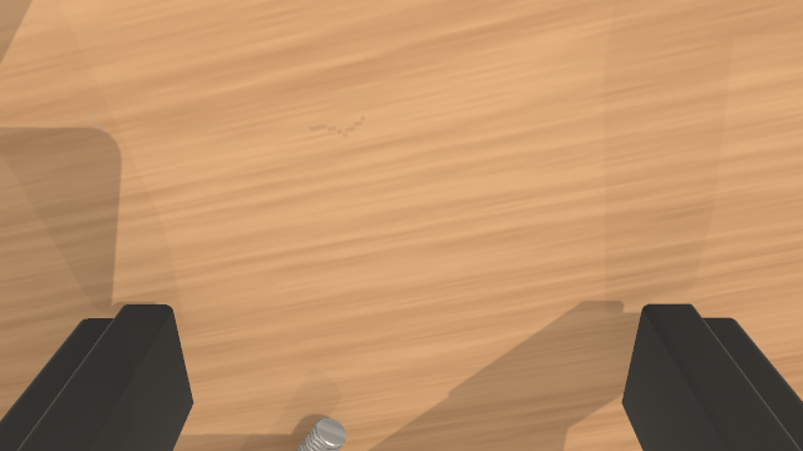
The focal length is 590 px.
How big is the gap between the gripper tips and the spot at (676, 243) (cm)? approx 4.5 cm
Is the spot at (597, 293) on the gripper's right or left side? Hmm, right.
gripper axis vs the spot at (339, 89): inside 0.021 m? No.
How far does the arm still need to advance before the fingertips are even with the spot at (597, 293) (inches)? The spot at (597, 293) is 0.3 in ahead.
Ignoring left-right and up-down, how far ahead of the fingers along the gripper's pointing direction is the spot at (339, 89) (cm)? 0.7 cm in the pointing direction.
